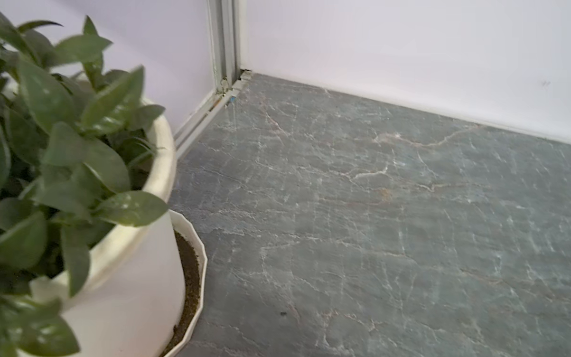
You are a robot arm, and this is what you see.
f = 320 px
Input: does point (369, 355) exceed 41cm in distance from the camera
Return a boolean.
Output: False
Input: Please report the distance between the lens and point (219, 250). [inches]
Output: Approx. 11.2in
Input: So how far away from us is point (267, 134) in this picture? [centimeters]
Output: Approx. 40.1cm
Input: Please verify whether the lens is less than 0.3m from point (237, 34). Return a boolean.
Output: False
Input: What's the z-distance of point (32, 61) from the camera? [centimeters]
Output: Approx. 11.1cm
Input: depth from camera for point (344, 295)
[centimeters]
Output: Approx. 26.5cm
